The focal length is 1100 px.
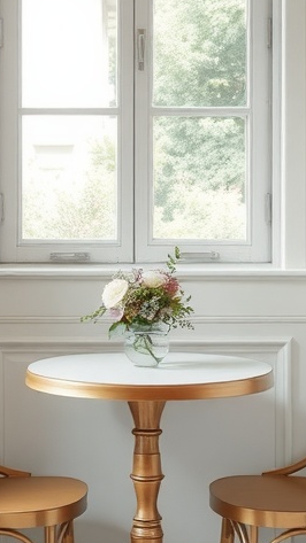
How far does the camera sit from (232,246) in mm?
3440

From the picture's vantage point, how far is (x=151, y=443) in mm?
2846

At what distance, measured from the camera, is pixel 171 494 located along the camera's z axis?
11.0 ft

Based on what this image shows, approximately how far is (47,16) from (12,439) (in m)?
1.31

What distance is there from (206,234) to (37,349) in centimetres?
64

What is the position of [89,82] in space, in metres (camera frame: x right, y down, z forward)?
(-0.20, -0.59, 3.42)

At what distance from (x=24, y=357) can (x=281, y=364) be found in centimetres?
77

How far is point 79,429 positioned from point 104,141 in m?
0.89

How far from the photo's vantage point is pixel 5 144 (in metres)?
3.41

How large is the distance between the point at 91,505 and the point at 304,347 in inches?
31.5

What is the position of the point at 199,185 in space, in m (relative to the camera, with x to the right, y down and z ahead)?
(0.15, -0.27, 3.43)

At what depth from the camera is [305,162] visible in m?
3.30

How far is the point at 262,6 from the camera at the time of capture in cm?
339

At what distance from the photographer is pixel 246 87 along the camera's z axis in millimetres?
3415

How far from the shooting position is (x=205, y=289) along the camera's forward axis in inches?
130

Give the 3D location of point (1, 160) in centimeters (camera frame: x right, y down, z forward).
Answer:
(-47, -35, 341)

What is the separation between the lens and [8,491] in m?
2.99

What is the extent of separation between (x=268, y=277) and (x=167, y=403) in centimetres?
49
